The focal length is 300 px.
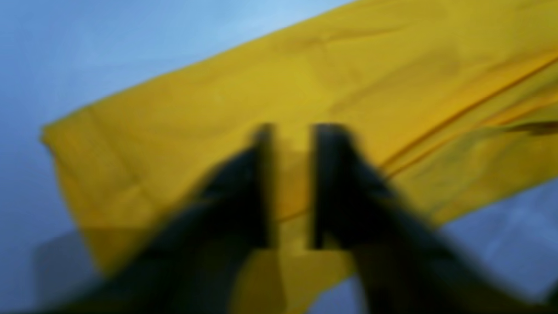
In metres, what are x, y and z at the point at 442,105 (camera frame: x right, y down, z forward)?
(0.113, -0.036, 0.198)

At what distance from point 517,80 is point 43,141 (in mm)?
296

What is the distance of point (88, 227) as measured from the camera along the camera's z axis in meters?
0.161

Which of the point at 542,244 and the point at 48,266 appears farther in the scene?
the point at 542,244

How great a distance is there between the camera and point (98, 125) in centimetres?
15.8

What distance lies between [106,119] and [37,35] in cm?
4.7

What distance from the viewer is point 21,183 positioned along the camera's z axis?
153mm

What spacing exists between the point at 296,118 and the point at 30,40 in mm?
135

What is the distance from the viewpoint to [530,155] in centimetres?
20.9

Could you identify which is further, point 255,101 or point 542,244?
point 542,244

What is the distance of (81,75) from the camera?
152 millimetres

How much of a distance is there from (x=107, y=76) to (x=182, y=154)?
0.052m

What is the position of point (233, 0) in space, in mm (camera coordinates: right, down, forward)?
(-24, -84, 162)

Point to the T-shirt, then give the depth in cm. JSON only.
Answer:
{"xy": [328, 77], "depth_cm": 18.1}

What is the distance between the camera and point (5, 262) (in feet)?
0.507

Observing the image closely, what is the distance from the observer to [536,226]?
0.738 ft

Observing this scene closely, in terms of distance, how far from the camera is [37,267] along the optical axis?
15.7cm
